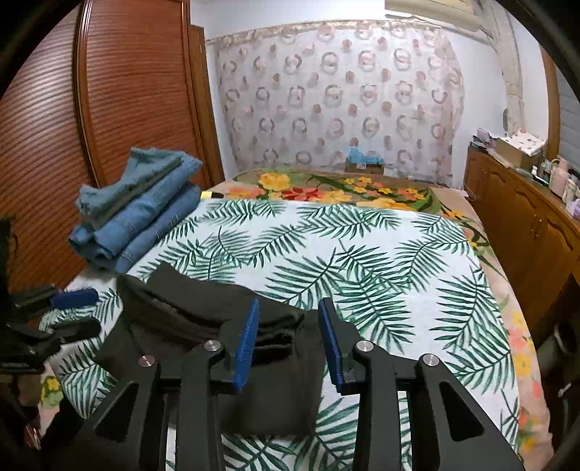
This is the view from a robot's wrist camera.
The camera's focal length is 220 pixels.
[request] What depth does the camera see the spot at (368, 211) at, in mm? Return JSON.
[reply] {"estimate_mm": 388}
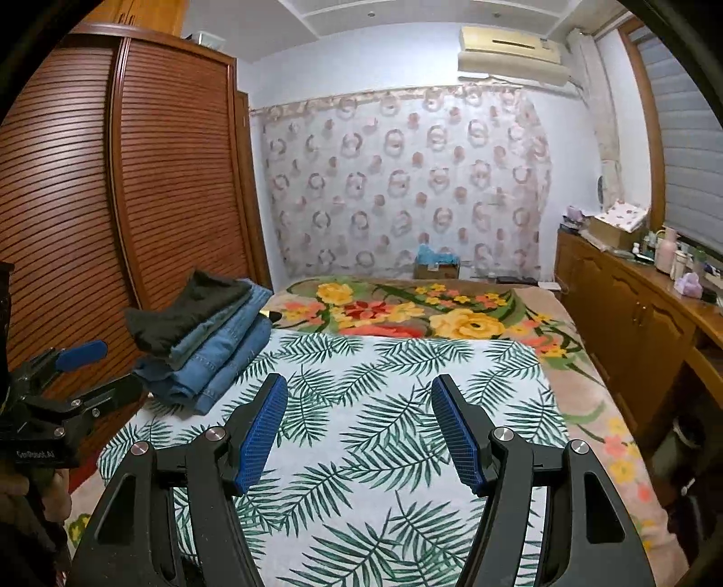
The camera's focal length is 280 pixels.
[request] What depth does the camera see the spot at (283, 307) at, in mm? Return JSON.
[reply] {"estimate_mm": 1322}
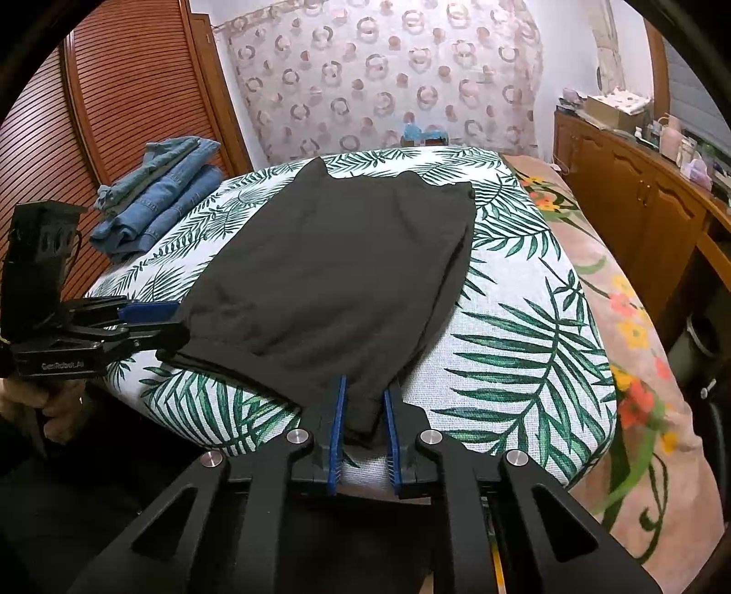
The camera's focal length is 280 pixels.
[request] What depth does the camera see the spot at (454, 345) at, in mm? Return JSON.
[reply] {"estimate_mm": 154}
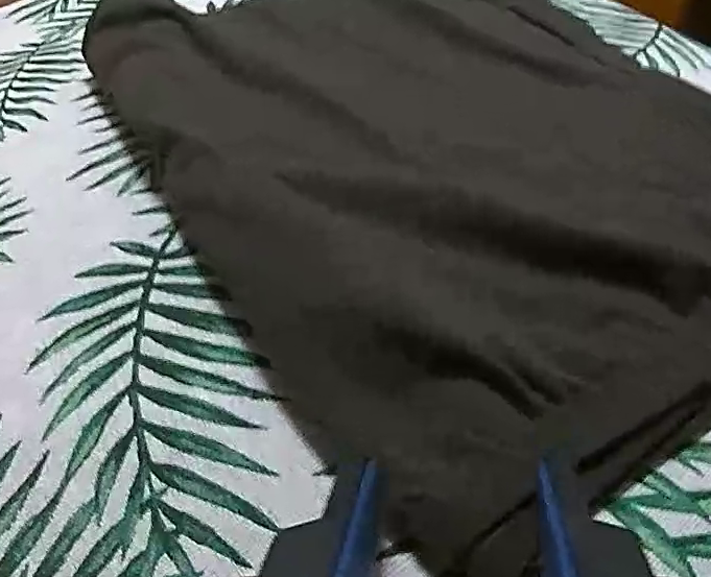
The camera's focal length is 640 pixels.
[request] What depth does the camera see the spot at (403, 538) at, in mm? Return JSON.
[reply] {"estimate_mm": 125}
